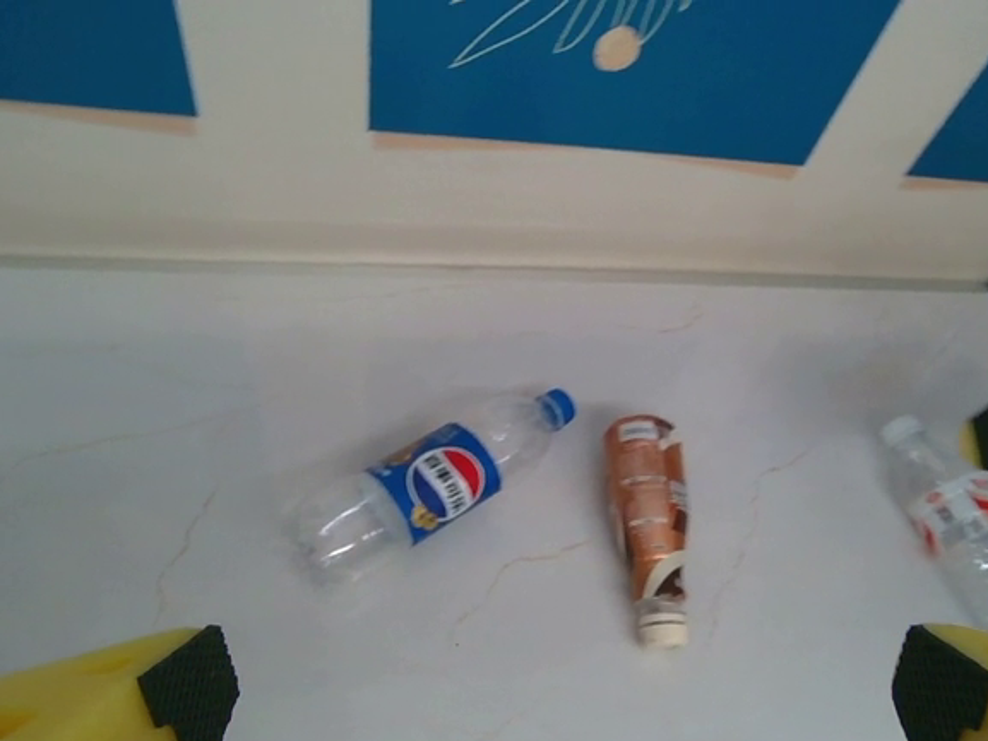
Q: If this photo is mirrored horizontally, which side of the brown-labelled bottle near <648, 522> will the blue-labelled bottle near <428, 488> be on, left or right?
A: right
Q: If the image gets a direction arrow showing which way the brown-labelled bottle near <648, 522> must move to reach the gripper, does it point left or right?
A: left
